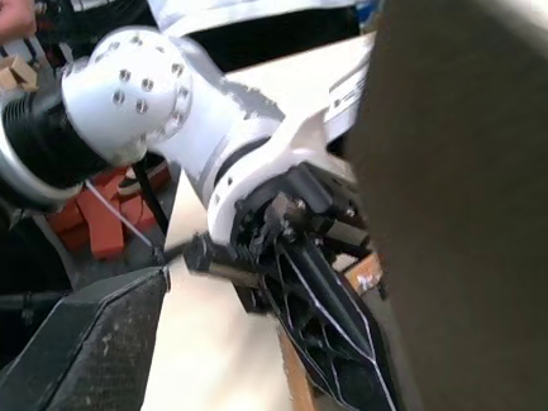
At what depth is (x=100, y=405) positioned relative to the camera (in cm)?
6.8

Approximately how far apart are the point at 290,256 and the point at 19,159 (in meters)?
0.174

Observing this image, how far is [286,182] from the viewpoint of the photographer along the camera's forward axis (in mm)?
194

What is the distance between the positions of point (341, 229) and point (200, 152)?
96 millimetres

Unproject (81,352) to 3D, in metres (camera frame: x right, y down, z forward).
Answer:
(-0.025, 0.019, 0.065)

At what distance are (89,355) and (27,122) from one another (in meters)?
0.238

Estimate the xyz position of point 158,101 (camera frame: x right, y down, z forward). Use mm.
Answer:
(-56, -51, 250)

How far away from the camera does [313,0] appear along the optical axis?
763 millimetres

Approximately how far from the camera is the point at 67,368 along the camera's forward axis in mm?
62

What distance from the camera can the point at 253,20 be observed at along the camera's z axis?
2.570ft

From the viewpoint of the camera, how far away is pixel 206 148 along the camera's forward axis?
0.843ft

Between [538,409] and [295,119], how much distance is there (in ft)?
0.479

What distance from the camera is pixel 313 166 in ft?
0.651

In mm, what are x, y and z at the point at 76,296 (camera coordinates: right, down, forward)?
(-32, 15, 82)

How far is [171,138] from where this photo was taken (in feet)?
0.857

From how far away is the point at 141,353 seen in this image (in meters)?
0.086

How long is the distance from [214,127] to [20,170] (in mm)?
109

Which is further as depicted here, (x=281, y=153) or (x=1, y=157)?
(x=1, y=157)
